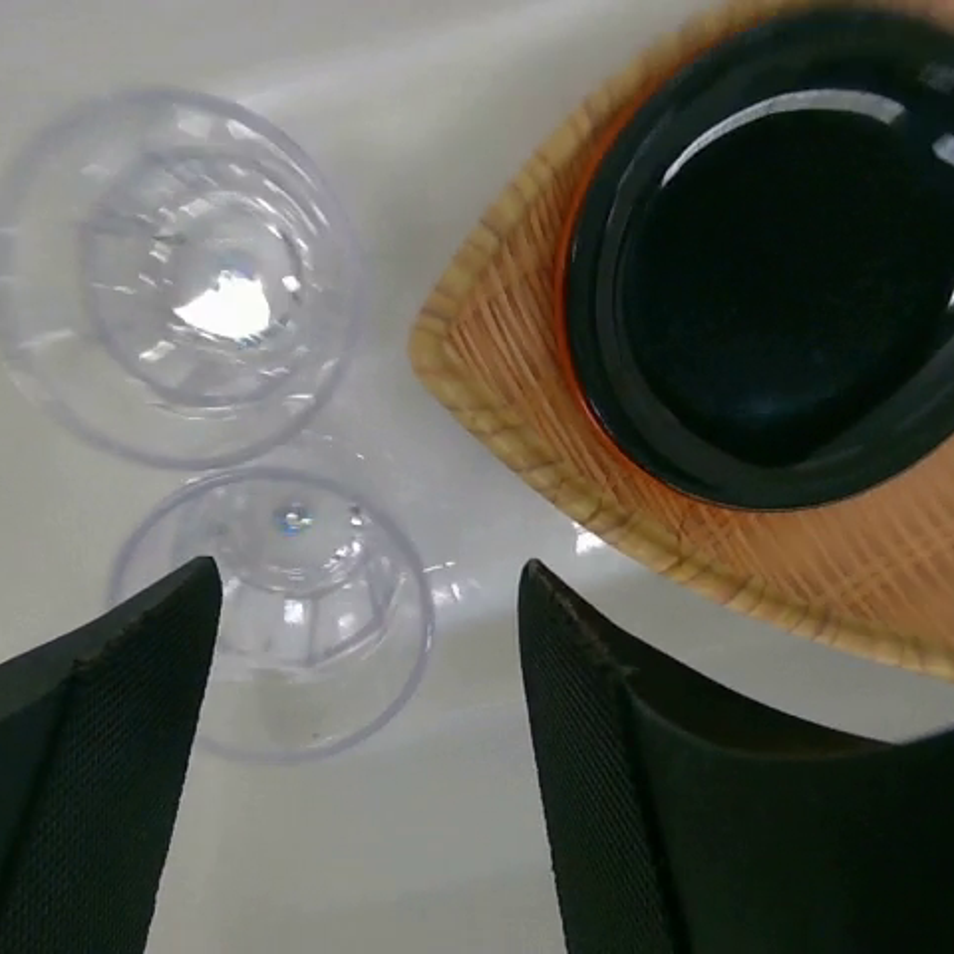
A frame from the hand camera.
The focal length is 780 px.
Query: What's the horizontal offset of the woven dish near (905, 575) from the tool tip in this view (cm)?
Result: 17.9 right
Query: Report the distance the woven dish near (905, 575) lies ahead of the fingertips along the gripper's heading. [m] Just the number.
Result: 0.063
